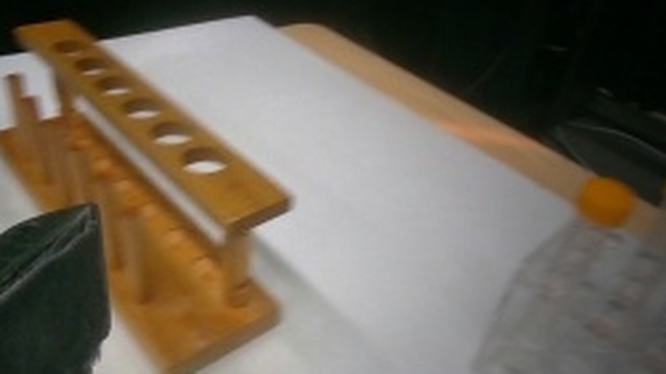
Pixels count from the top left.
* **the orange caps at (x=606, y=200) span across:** 21 millimeters
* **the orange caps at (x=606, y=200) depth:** 226 millimeters
